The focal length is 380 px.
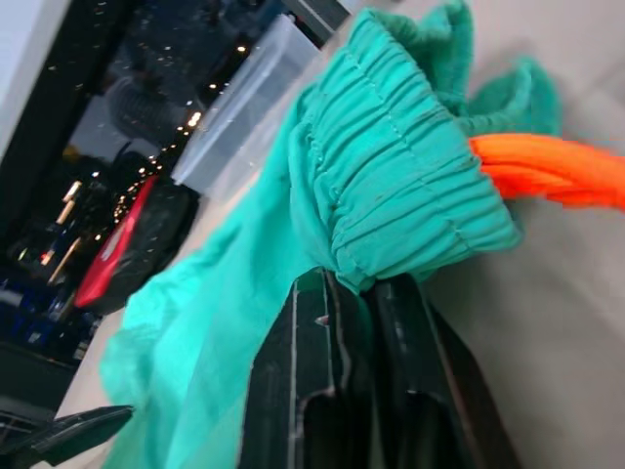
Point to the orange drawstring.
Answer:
(547, 171)

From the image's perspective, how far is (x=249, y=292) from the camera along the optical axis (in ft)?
0.422

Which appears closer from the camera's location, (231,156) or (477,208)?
(477,208)

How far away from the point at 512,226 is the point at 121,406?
0.812ft

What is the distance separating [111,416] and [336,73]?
23.6 cm

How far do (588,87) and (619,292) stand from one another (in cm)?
6.8

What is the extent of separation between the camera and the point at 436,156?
2.65 inches

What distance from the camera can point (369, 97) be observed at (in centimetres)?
8.3

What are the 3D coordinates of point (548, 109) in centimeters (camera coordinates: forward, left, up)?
(11.6, -7.3, 3.8)

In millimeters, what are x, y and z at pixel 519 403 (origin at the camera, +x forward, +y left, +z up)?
(87, -48, -39)

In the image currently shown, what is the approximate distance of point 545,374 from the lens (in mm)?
86

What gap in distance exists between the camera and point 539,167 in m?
0.065

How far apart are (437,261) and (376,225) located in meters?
0.013

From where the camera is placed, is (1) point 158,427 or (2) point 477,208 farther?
(1) point 158,427

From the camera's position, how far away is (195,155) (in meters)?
0.433

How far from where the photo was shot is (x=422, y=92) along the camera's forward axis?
73mm

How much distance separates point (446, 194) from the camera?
0.214ft
